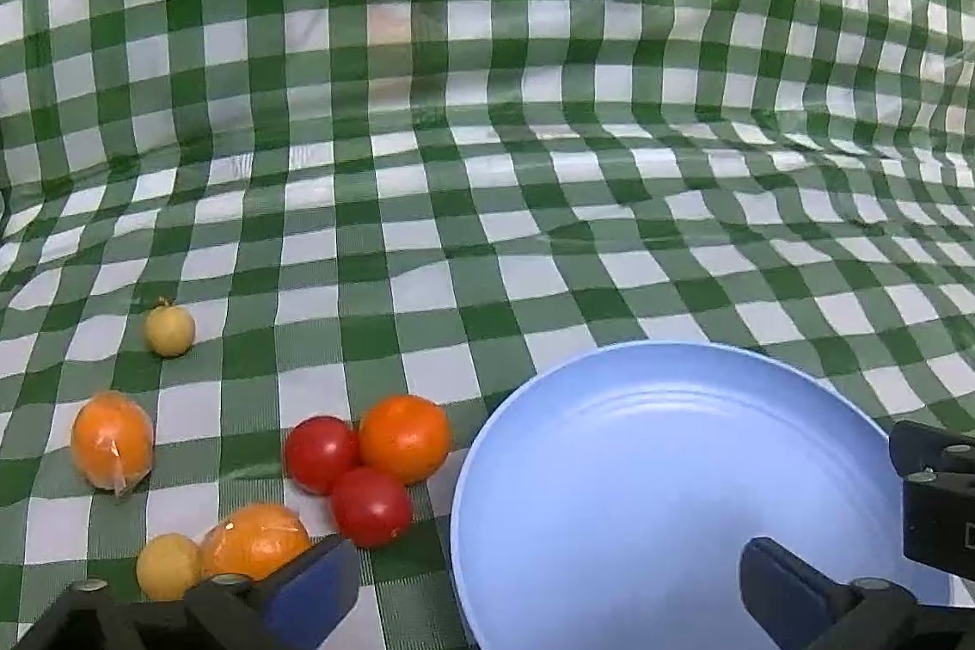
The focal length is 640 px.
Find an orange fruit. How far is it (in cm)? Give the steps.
Pixel: (405, 434)
Edge pixels: (364, 415), (445, 457)
Apparent span = √((445 - 364)² + (457 - 415)²) = 91 px
Physical span ≈ 3.7 cm
Depth = focal length · physical span / apparent span = 640 · 3.7 / 91 = 26.0 cm
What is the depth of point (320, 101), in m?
0.42
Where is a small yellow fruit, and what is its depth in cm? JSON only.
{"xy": [171, 562], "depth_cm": 19.3}
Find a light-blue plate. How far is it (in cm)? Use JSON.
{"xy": [615, 493], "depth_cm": 25.8}
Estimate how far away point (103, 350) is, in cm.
27.3
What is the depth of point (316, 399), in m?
0.28
